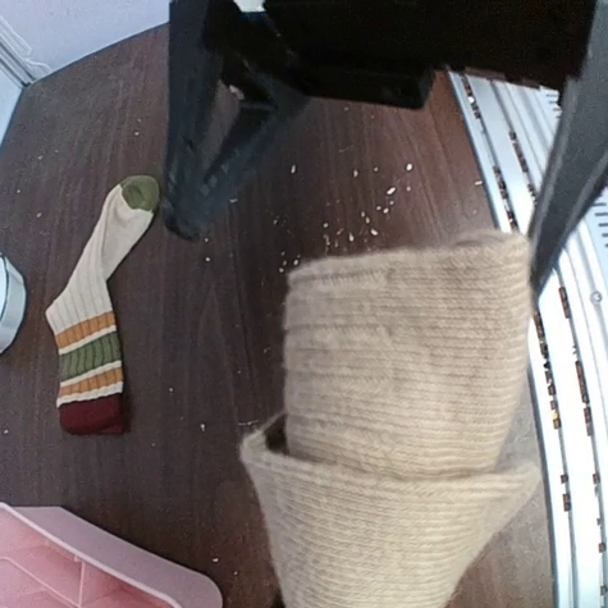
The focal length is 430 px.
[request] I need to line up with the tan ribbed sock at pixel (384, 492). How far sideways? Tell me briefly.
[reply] 0.003 m to the right, approximately.
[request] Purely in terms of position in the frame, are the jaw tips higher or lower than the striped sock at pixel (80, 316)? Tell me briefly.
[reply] The jaw tips are lower in the frame.
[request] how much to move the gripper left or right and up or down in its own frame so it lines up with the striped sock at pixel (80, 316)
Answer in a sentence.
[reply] The gripper should go 0.291 m to the left and 0.073 m down.
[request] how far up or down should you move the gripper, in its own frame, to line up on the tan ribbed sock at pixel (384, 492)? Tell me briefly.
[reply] 0.048 m up.
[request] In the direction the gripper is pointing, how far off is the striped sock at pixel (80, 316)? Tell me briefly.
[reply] Something like 0.295 m.
